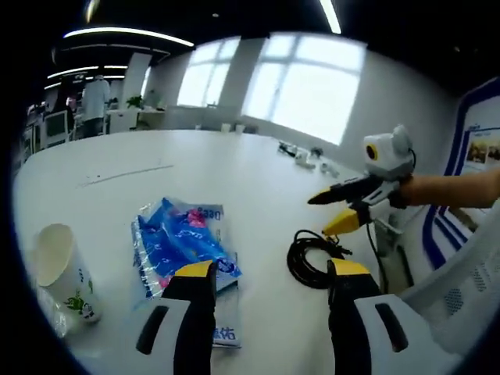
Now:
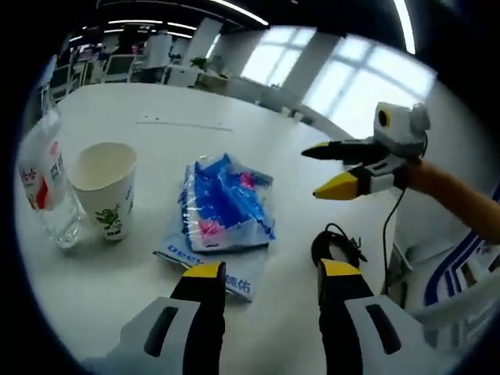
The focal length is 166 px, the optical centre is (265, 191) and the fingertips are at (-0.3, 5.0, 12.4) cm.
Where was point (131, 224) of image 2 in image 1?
[99, 302]
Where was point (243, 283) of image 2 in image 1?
[225, 331]
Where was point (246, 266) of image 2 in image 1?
[221, 312]
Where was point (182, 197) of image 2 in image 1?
[136, 258]
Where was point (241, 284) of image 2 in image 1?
[223, 333]
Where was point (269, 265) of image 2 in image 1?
[245, 301]
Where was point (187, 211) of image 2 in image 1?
[144, 273]
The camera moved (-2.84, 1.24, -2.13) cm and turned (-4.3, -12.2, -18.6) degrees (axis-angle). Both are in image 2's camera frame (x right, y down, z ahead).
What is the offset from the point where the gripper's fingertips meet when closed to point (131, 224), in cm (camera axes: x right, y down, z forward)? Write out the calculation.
Match in image 1: (99, 302)
Lens distortion: too large to triangulate
Depth by eye ≈ 13.4 cm
Right of the camera ≈ -14.6 cm
Down from the camera ≈ 3.6 cm
Offset = (right, down, depth) - fingertips = (-14.6, 3.6, 13.4) - (-0.3, 5.0, 12.4) = (-14.3, -1.4, 1.0) cm
If I closed now, would that point be between the fingertips? no
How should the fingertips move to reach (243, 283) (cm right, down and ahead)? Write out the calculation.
Match in image 1: (225, 331)
Lens distortion: too large to triangulate
Depth by eye ≈ 14.8 cm
Right of the camera ≈ -2.3 cm
Down from the camera ≈ 9.3 cm
Offset = (right, down, depth) - fingertips = (-2.3, 9.3, 14.8) - (-0.3, 5.0, 12.4) = (-2.0, 4.3, 2.4) cm
If I closed now, would that point be between the fingertips? no
